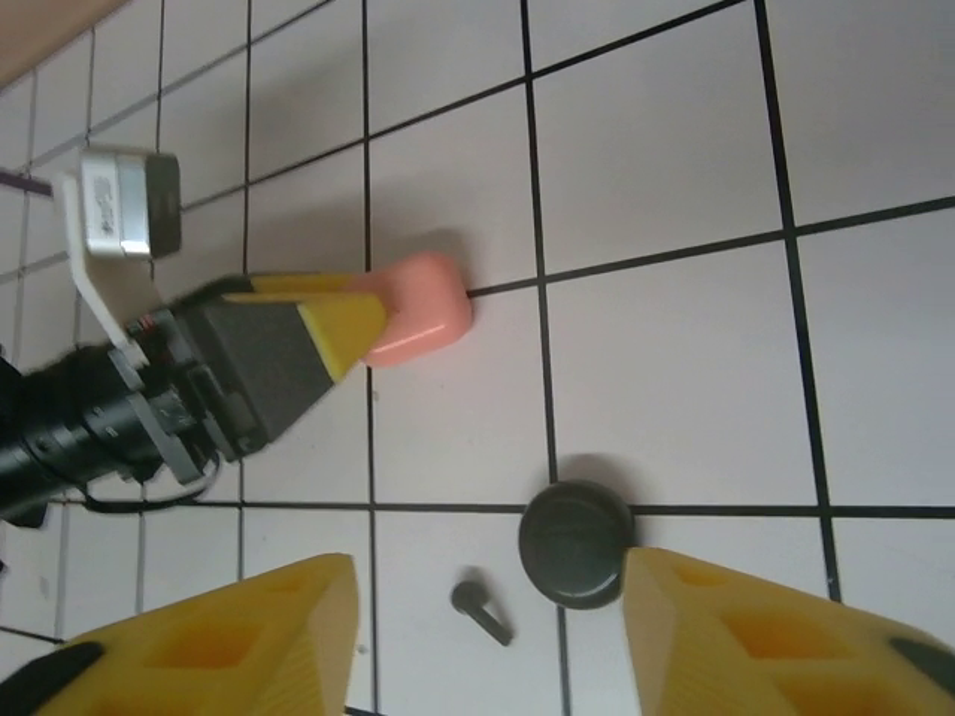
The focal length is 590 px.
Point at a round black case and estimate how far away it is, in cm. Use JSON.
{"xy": [576, 542], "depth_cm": 22.7}
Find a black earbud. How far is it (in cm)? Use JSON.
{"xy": [482, 610], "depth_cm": 25.4}
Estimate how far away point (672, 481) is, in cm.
22.7
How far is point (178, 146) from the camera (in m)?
0.420
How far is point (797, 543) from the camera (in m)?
0.204
